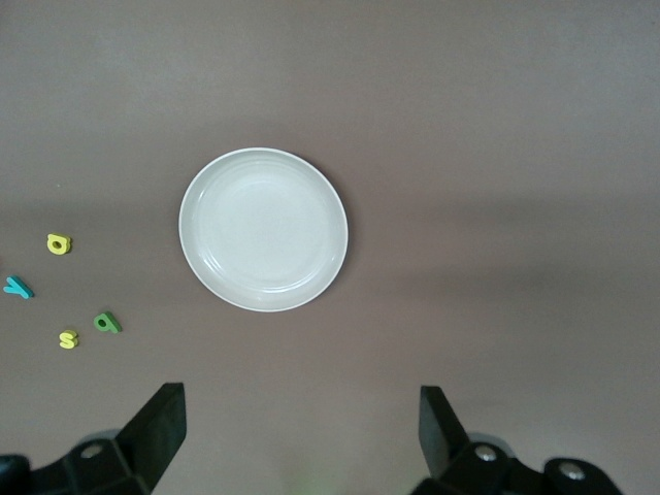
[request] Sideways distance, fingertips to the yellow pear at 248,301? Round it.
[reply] Yellow pear not visible.
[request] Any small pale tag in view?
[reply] No.
